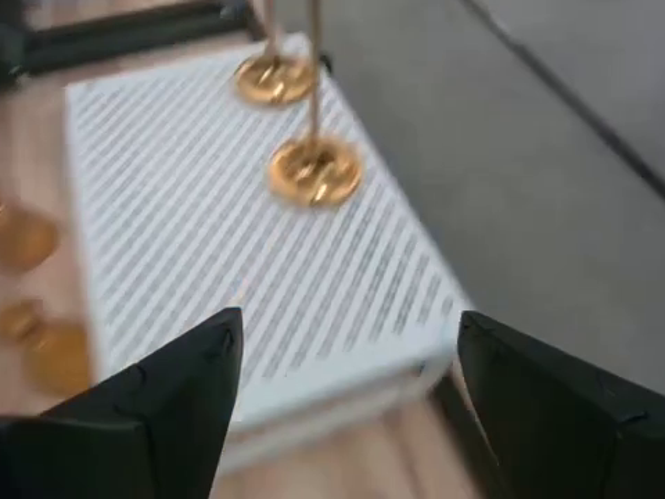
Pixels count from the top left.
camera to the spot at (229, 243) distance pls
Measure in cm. Close to 29.4 centimeters.
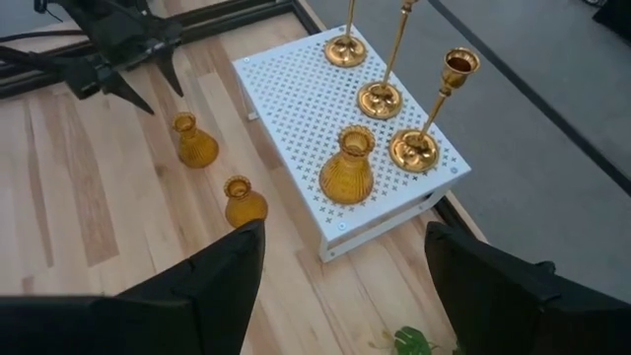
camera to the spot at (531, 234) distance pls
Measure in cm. Close to 144.0 centimeters.
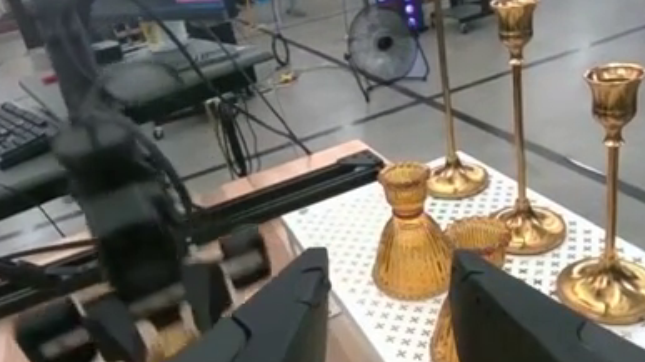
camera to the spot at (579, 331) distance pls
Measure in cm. Close to 6.9 centimeters.
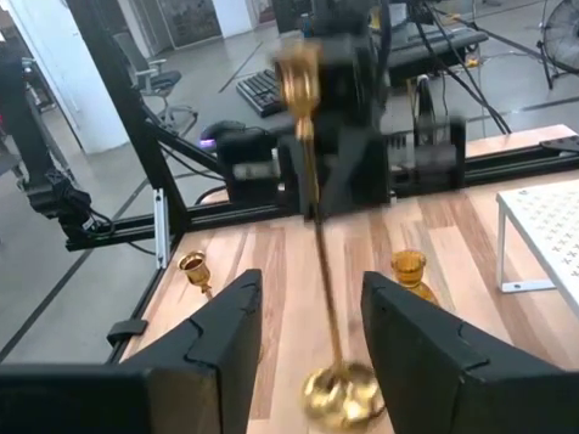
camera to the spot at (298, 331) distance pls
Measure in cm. Close to 51.1 centimeters.
